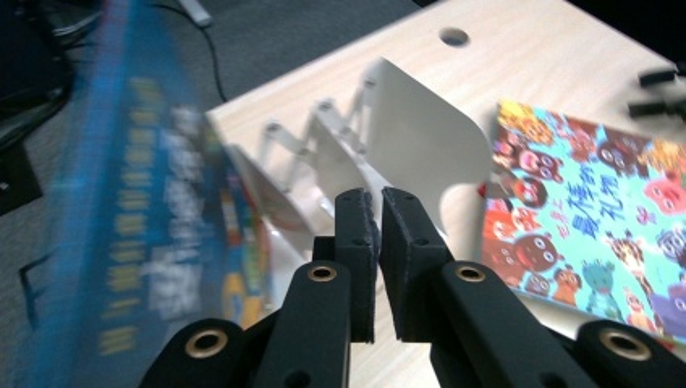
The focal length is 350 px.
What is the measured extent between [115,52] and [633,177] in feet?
1.74

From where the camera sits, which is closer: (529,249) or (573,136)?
(529,249)

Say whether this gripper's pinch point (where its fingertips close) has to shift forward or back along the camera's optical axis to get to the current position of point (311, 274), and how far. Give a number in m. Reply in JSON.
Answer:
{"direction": "back", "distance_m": 0.041}

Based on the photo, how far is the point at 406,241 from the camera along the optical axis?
8.1 centimetres

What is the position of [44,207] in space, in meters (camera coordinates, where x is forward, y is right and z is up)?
(1.117, -0.958, -0.043)

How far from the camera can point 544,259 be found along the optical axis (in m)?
0.36

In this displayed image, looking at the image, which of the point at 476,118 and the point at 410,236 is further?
the point at 476,118

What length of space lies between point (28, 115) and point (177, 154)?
1566 millimetres

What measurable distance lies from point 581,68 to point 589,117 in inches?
4.20

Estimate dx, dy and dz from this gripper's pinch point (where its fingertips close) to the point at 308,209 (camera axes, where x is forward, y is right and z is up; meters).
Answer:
(0.311, -0.052, -0.011)

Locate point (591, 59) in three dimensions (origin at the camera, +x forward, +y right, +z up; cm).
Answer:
(57.8, 41.2, 22.5)

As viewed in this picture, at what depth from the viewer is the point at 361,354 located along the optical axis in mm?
349

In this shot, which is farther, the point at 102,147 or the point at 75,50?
the point at 75,50

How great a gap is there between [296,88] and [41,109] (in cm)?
128.9

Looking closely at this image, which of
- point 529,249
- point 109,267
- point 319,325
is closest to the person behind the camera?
point 319,325

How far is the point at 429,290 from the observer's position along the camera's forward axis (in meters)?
0.08

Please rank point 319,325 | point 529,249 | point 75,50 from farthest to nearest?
point 75,50
point 529,249
point 319,325

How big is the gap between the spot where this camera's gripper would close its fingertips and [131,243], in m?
0.08

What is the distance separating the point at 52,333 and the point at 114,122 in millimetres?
68

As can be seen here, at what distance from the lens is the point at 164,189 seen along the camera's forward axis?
0.481 feet

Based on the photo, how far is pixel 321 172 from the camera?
383mm

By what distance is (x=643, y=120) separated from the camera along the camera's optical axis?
51.4 centimetres

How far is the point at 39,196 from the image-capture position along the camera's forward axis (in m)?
1.13

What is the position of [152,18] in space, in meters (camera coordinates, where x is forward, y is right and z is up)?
(0.163, -0.089, 0.082)

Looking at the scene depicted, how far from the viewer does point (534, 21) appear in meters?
0.62

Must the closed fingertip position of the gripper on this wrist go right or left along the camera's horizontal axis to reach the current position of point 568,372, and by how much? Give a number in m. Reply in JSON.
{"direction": "right", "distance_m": 0.022}

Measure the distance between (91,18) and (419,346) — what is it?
190.6cm
